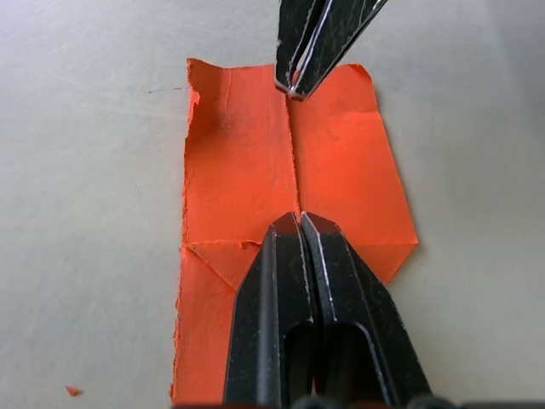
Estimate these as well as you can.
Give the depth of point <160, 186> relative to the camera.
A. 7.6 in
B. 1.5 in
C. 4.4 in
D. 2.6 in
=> C
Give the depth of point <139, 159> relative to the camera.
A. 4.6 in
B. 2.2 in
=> A
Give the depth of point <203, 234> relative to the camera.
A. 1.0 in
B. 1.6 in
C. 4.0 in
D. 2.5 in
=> C
